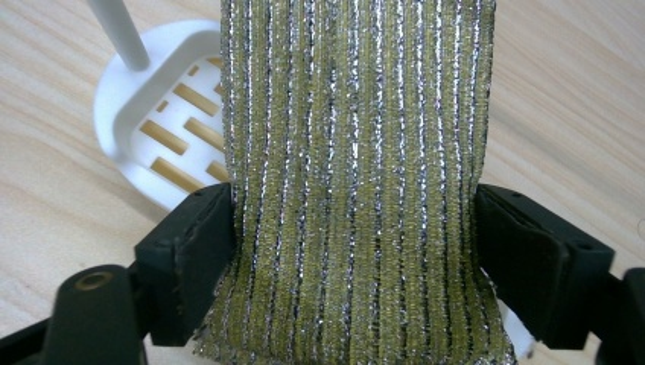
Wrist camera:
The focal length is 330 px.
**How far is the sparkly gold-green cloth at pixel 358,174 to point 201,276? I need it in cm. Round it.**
4 centimeters.

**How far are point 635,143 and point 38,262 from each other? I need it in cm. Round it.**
28 centimeters.

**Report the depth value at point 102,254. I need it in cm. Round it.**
11 centimeters.

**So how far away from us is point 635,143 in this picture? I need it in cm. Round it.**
18 centimeters.

